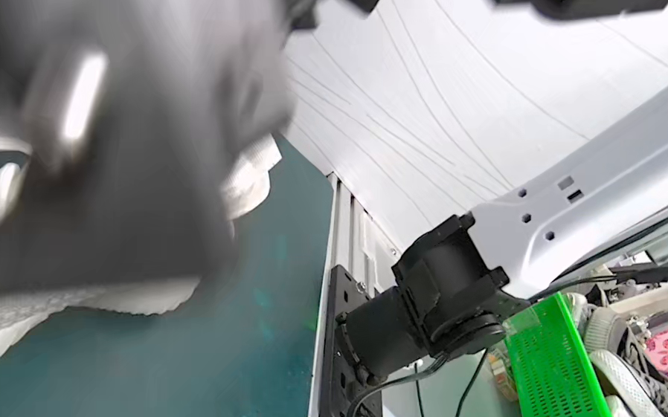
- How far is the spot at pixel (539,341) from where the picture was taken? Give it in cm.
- around 81.7 cm
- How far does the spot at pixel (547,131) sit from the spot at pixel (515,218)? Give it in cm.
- around 37.9 cm
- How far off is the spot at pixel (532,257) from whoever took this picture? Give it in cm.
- around 37.0 cm
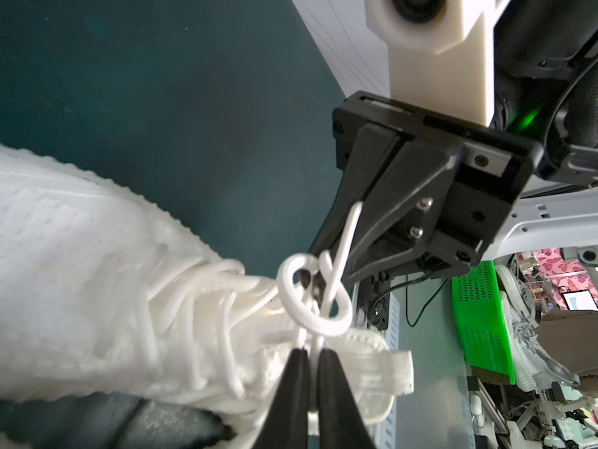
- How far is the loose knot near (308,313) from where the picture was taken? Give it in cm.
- around 9.1 cm
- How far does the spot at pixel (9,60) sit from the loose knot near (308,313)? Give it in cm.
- around 19.5 cm
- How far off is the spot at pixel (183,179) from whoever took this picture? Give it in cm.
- around 20.1 cm
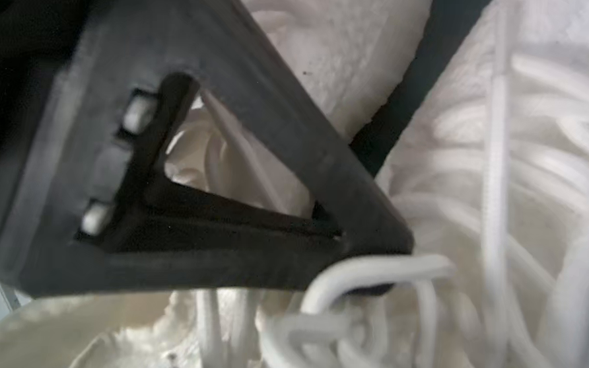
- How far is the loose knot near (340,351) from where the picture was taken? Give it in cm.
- around 9.4 cm
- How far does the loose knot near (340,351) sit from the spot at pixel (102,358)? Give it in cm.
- around 7.2 cm
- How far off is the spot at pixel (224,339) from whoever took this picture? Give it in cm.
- around 11.1 cm
